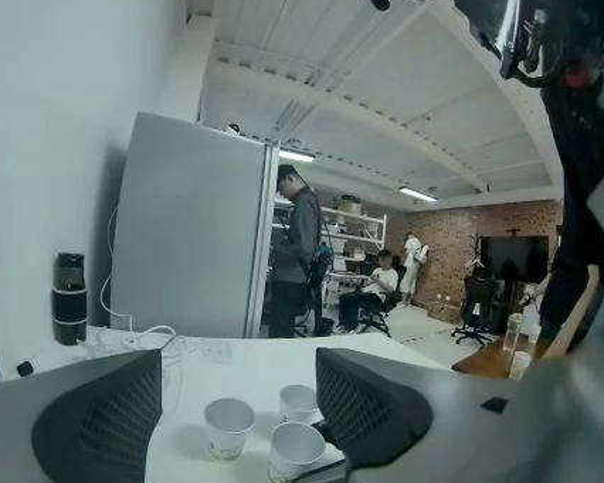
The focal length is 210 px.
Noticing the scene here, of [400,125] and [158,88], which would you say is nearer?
[158,88]

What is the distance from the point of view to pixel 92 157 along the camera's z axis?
436mm

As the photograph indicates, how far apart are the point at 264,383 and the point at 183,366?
0.209m

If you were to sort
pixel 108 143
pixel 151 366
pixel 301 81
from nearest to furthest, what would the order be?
1. pixel 151 366
2. pixel 108 143
3. pixel 301 81

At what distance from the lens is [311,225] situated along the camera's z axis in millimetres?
1329

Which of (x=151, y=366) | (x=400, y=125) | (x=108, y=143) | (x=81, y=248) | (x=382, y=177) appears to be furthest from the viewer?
(x=382, y=177)

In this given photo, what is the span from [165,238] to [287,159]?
3.353m

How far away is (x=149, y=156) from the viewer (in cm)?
53.6

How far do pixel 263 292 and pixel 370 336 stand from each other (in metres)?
0.518

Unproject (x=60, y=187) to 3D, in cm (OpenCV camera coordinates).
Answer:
(-57.6, -14.2, 30.7)

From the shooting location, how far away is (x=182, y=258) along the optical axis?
620 mm

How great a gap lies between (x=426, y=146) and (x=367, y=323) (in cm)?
268.1

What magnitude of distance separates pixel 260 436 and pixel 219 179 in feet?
2.371

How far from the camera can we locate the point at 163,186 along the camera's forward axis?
572mm

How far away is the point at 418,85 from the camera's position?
1944 millimetres

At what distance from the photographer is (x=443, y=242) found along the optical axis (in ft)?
14.422

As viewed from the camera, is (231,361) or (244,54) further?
(244,54)

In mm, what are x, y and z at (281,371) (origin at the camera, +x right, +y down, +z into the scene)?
(-42, 357, 537)

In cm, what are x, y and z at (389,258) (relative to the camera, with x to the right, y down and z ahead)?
(123.2, 23.4, 306.7)

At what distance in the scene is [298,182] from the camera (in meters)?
1.405

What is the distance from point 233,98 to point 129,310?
2.652 meters

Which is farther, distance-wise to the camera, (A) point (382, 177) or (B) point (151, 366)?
(A) point (382, 177)

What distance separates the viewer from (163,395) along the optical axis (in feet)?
1.043
